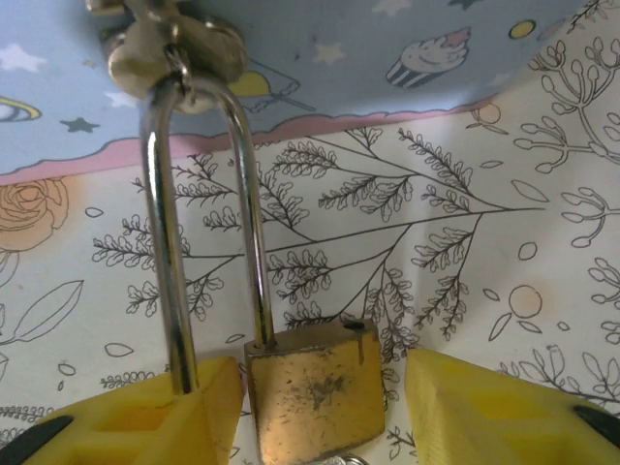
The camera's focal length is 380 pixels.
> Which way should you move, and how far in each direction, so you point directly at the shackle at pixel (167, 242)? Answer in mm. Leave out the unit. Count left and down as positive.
[26, -44]
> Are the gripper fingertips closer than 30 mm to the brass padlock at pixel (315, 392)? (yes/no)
Yes
